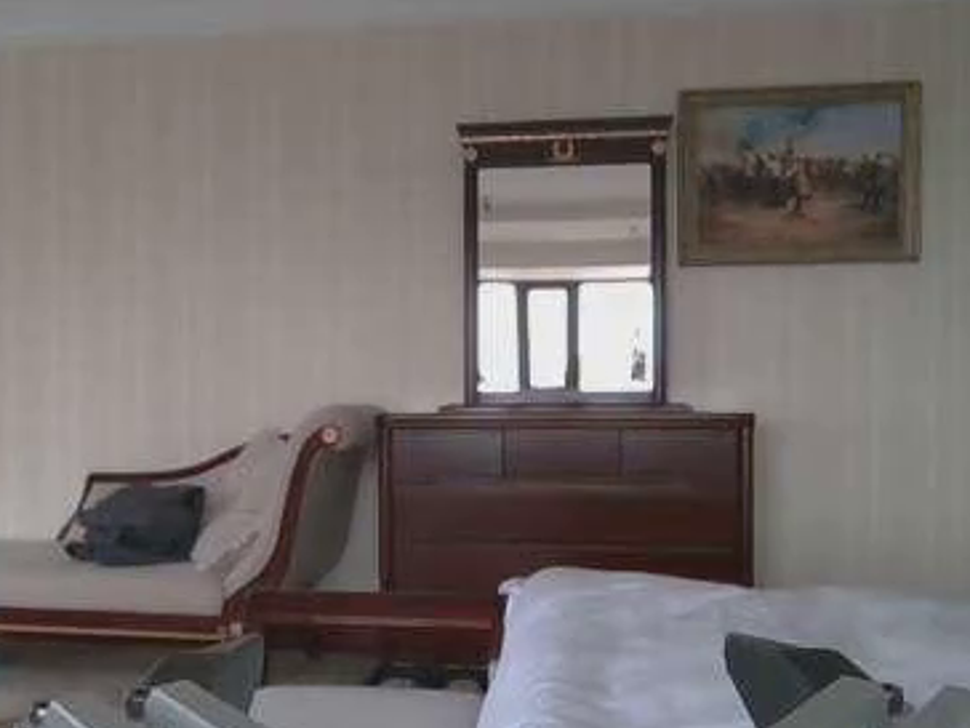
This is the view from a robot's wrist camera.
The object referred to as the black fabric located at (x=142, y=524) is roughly 0.4 metres long.
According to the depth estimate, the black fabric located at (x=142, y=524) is 3.3 metres from the camera.
